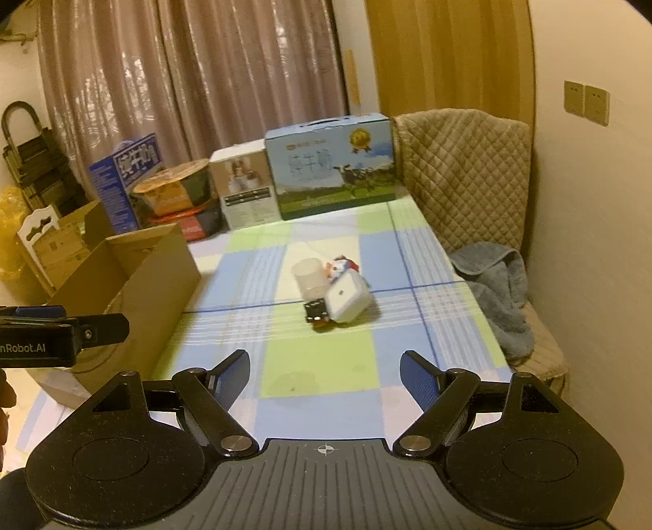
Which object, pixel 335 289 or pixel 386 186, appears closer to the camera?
pixel 335 289

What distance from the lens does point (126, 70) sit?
3.665 ft

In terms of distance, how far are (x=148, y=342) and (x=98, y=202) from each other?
1.149 metres

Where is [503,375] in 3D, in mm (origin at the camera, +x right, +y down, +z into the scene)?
(216, 114, 313)

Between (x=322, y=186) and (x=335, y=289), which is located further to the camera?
(x=322, y=186)

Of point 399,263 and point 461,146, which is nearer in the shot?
point 399,263

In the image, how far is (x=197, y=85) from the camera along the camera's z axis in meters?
1.243

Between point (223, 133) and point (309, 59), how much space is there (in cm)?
59.9

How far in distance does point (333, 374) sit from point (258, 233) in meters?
0.416

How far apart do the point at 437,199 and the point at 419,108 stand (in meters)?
0.253

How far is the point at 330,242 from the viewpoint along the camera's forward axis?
0.604 metres

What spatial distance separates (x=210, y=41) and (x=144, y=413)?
5.735 ft

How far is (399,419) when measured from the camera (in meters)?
0.301

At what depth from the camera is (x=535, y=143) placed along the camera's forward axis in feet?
2.335

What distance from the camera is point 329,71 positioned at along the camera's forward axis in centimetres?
127.5

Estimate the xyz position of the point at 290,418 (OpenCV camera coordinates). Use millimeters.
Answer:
(-41, 157, 324)

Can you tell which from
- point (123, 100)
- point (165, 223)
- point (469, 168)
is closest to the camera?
point (165, 223)

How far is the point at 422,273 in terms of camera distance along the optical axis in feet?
1.602

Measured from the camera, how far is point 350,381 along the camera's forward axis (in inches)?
13.95

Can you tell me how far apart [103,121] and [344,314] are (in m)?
1.905

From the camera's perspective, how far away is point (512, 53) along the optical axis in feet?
1.826

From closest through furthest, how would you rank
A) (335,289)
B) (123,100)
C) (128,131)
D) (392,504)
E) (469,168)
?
(392,504), (335,289), (469,168), (123,100), (128,131)

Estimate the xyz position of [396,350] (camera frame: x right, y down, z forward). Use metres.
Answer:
(0.090, 0.089, 0.379)
